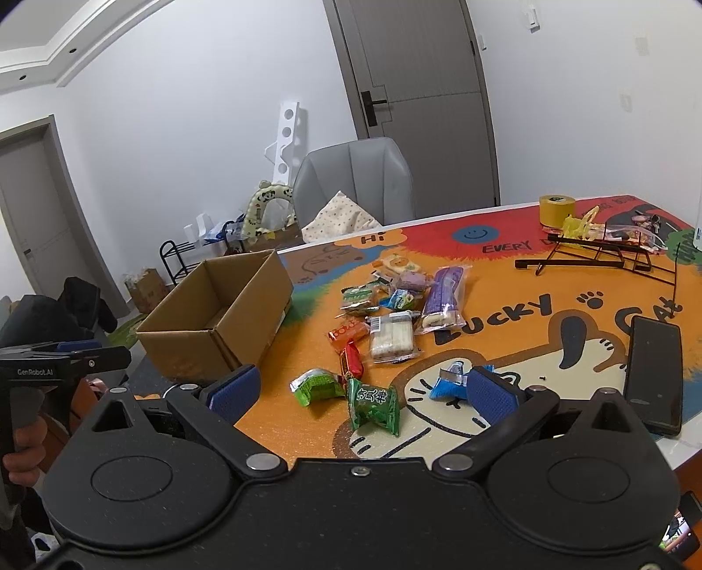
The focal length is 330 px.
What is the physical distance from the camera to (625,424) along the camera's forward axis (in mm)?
60

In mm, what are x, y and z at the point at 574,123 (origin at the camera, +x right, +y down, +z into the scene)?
(783, -604, 892)

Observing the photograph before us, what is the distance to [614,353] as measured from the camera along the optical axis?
0.283 m

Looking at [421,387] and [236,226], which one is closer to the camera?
[421,387]

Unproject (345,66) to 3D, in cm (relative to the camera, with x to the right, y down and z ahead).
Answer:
(-8.4, -135.6, 166.3)

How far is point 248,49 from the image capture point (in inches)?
62.50

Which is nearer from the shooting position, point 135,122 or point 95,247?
point 135,122

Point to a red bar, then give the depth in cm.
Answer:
[351,362], 35.5 cm

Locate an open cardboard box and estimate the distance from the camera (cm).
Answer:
(220,325), 33.8 cm

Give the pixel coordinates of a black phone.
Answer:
[654,373]

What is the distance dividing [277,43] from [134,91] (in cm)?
115.4

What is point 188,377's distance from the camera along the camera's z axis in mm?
380

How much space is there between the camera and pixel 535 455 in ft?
0.179

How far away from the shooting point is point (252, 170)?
201.7cm

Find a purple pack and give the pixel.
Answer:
(443,298)

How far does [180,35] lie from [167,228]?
1.498m

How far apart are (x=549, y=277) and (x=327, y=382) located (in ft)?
1.148

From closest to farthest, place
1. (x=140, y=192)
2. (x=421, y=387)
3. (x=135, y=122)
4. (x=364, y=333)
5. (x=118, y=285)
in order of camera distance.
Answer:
(x=421, y=387) < (x=364, y=333) < (x=135, y=122) < (x=140, y=192) < (x=118, y=285)

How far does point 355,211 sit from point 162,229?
6.147 feet

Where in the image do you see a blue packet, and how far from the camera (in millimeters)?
(452, 382), 296 millimeters

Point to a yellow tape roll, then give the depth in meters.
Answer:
[557, 211], 0.538 meters

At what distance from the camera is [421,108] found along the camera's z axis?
5.851ft

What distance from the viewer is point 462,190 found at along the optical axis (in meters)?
2.046
